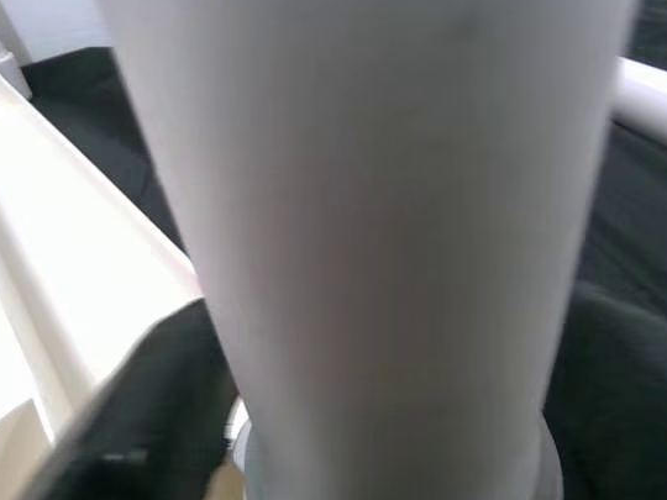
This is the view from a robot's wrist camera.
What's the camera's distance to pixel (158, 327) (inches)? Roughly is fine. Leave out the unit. 3
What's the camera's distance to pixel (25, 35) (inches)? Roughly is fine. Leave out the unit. 16
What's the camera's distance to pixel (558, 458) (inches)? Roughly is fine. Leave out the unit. 3
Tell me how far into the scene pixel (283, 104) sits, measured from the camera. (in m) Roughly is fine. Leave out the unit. 0.04
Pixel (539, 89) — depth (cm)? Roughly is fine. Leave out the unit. 4
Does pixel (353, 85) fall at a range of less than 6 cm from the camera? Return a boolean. true
